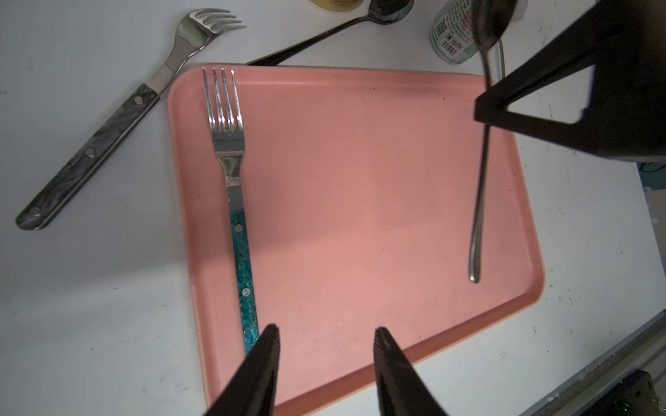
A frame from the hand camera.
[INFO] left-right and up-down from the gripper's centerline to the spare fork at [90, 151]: 16.1 cm left, 4.6 cm up
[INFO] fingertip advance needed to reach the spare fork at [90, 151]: 9.3 cm
